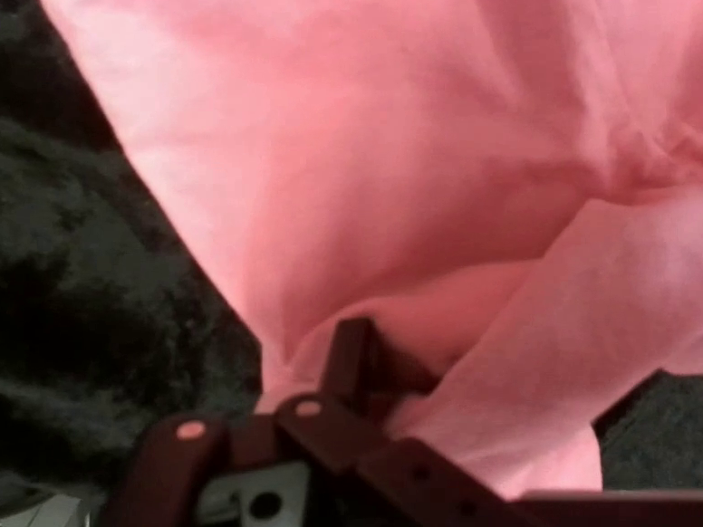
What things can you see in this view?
A pink cloth, parts of a dark gripper and a dark, mottled surface.

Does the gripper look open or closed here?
It looks closed, or nearly so.

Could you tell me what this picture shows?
A close-up from a robot gripper's camera shows its dark fingers at a fold of pink fabric, with a dark, mottled surface behind it.

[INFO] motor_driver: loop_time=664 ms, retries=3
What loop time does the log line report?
664 ms

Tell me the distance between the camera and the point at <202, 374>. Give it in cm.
Its depth is about 20.8 cm.

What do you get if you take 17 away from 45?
28

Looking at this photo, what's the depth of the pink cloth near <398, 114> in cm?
Roughly 15.6 cm.

